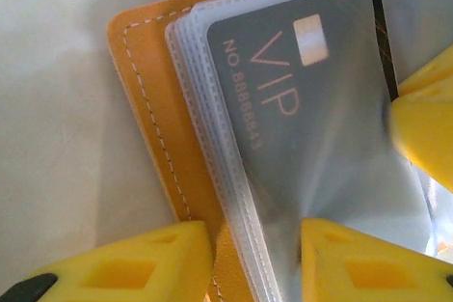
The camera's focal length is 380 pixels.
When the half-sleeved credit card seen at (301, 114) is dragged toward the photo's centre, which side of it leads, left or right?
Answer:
left
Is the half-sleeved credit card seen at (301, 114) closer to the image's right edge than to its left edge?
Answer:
yes
